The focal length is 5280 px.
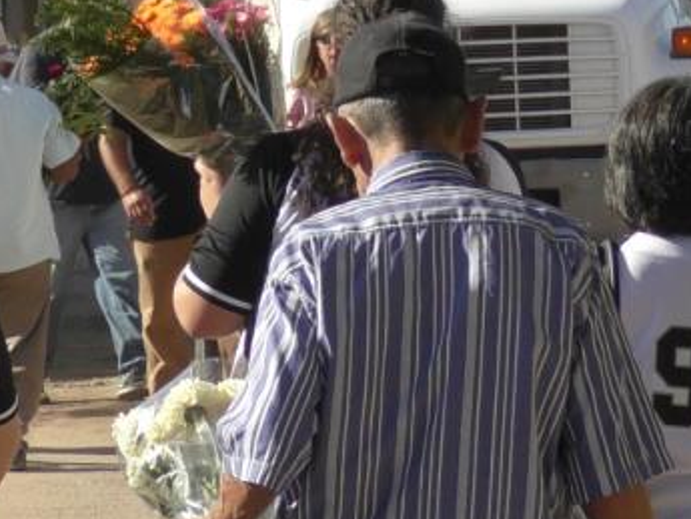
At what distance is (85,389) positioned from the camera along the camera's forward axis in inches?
1081

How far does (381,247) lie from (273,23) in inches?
701

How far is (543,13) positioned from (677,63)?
2.26 ft

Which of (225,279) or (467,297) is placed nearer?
(467,297)

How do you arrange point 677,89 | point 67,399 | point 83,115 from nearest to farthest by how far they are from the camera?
point 677,89 < point 83,115 < point 67,399

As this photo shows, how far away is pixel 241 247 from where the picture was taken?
958 centimetres

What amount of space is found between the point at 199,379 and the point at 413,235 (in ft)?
10.5

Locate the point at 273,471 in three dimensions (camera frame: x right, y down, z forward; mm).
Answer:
(-96, 283, 7045)

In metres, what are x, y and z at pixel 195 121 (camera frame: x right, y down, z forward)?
(-0.42, -0.38, 14.67)

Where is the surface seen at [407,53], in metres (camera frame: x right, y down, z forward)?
(0.09, -0.28, 7.24)

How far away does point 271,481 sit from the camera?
278 inches

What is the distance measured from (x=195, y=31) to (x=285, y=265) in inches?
295

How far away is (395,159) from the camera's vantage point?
725 centimetres

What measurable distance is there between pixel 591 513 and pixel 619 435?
0.14 metres

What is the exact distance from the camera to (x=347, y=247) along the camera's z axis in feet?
23.0

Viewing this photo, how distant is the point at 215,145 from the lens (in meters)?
14.5

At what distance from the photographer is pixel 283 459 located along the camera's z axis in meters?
7.04

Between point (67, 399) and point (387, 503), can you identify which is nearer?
point (387, 503)

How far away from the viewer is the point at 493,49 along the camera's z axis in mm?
24905

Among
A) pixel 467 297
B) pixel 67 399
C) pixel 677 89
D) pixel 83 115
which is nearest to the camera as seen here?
pixel 467 297

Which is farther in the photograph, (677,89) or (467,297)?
(677,89)

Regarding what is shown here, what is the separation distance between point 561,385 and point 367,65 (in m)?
0.53

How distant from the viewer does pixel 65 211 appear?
2607cm
